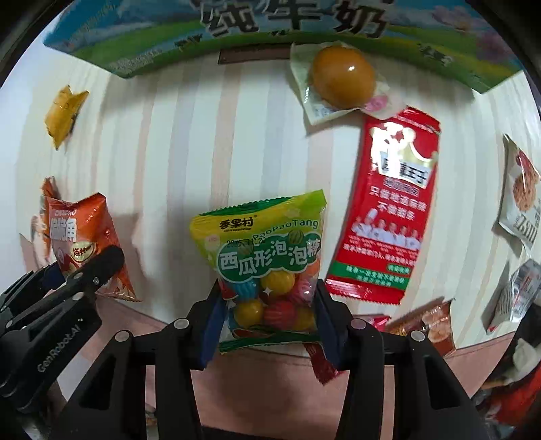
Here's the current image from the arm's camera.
point (183, 340) distance from viewpoint ... 2.6 inches
range to point (270, 49) ... 5.0 inches
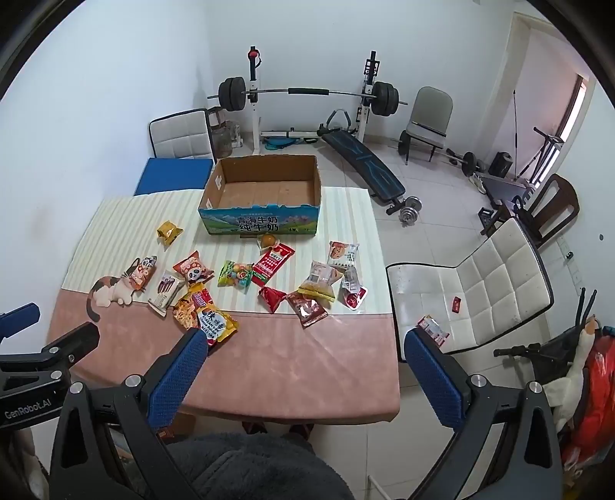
point (409, 100) distance from viewpoint ... 71.0 inches
range to point (320, 394) ... 17.8 inches
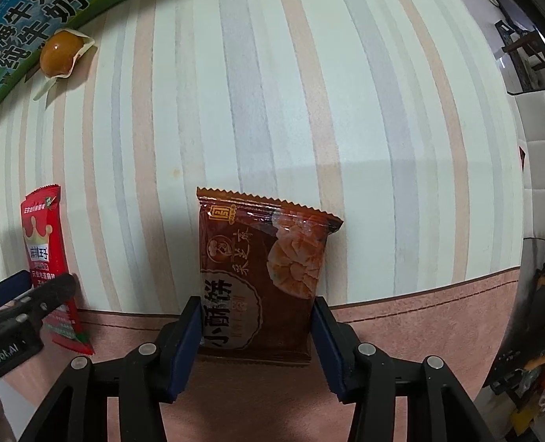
point (63, 128) distance from viewpoint ... 5.1 inches
range to point (344, 172) ... 5.0 inches
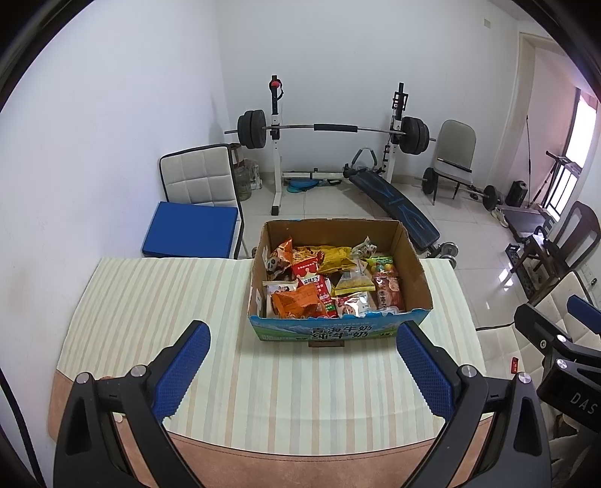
point (157, 231) distance from viewpoint ... 36.2 inches
range to point (232, 82) ... 59.6 inches
